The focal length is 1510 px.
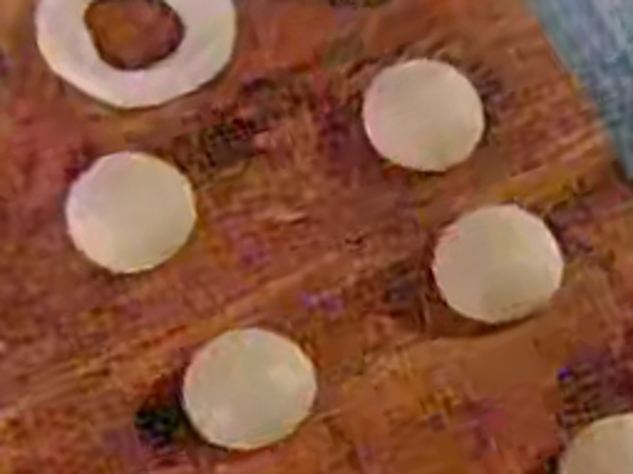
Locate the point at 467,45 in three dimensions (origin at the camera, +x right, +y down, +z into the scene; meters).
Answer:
(0.064, -0.080, 0.637)

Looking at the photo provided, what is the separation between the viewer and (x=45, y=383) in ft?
1.921

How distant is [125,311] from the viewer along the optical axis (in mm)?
592

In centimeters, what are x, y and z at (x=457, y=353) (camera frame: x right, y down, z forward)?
(5.3, 4.4, 57.0)

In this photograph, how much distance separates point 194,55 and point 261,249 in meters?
0.102

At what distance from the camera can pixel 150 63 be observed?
0.654m

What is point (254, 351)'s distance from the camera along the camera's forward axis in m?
0.579

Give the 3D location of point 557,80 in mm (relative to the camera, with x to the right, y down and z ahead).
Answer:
(99, -65, 624)

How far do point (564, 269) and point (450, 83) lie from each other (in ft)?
0.320

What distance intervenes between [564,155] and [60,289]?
8.07 inches

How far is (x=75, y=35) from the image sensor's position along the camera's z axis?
66.3cm

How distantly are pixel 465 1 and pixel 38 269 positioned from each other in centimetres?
20.9

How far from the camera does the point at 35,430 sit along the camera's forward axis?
578 millimetres

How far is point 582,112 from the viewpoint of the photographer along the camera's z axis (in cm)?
61.5

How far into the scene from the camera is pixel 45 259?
24.00 inches

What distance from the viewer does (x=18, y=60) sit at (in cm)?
65.9

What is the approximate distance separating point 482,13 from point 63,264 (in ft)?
0.664
